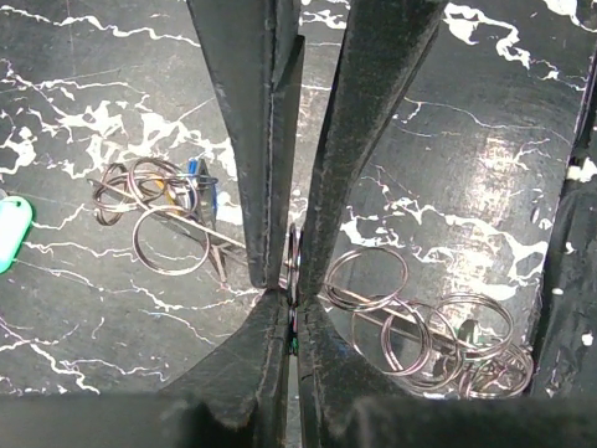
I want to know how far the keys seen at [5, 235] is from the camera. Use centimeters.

It's 31.9 centimeters away.

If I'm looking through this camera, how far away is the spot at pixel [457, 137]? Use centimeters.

Around 31.4 centimeters.

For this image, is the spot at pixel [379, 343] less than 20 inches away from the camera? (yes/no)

yes

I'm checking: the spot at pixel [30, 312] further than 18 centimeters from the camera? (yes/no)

yes

